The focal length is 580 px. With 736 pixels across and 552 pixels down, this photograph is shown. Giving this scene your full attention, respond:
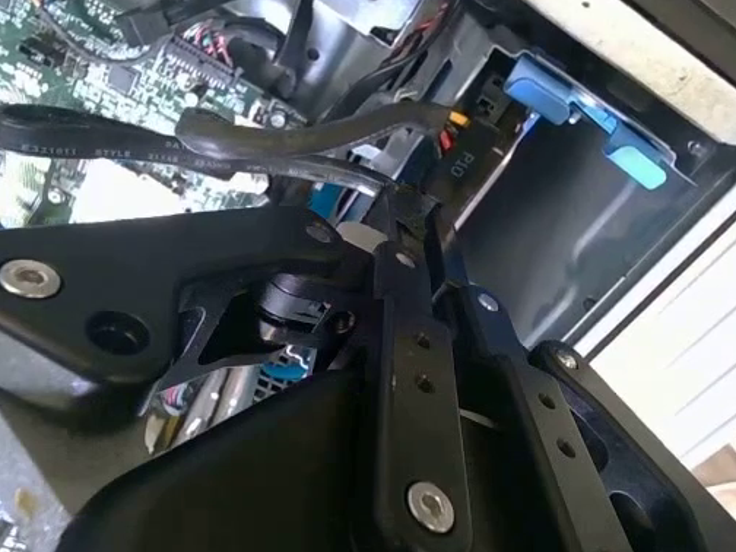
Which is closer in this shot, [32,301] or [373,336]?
[32,301]

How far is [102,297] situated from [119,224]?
0.055ft

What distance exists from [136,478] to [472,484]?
0.042m

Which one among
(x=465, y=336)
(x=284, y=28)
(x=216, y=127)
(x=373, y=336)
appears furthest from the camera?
(x=284, y=28)

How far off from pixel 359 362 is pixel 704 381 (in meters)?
0.390

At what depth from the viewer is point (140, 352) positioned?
0.069m

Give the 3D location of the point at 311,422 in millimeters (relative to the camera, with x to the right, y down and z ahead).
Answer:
(-7, 19, 78)

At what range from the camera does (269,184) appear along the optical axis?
290 mm

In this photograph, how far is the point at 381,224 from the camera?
13.4 centimetres

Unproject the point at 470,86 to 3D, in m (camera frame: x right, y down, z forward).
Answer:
(0.025, -0.046, 0.138)

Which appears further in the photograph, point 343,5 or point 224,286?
point 343,5

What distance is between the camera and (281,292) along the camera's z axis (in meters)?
0.103

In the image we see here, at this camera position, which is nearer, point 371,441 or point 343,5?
point 371,441

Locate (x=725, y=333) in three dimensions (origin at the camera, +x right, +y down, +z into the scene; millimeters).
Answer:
(236, 38, 371)

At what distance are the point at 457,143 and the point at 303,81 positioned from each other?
16.1 cm

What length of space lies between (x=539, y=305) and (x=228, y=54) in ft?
0.576

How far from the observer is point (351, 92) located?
199 millimetres

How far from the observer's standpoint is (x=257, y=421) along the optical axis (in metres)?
0.074

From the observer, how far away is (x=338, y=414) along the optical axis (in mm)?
81

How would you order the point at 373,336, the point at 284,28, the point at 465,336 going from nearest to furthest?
the point at 373,336 < the point at 465,336 < the point at 284,28

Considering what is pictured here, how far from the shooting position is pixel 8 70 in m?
0.271

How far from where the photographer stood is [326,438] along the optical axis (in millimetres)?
76

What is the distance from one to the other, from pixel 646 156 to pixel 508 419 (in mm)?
84
